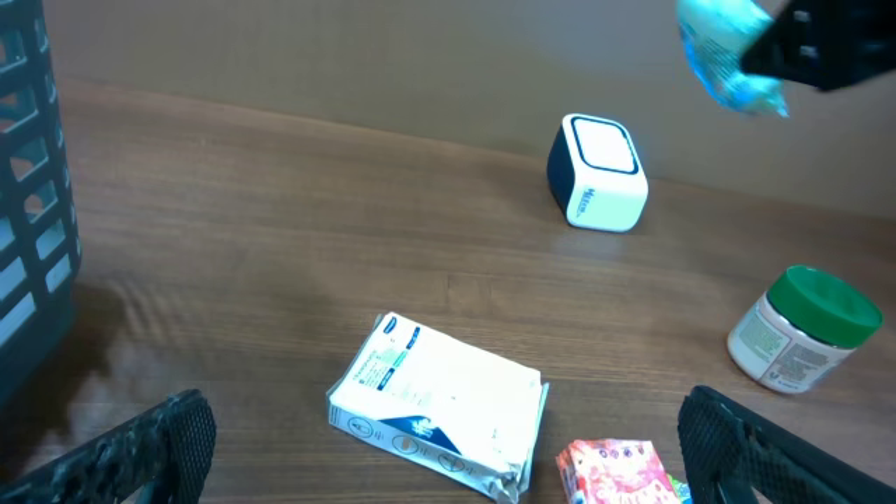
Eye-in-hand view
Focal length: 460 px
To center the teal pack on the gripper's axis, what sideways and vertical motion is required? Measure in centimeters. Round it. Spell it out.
right twenty centimetres, up six centimetres

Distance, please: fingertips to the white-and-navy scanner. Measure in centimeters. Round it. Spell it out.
forty-four centimetres

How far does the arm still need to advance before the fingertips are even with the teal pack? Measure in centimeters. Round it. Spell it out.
twenty-eight centimetres

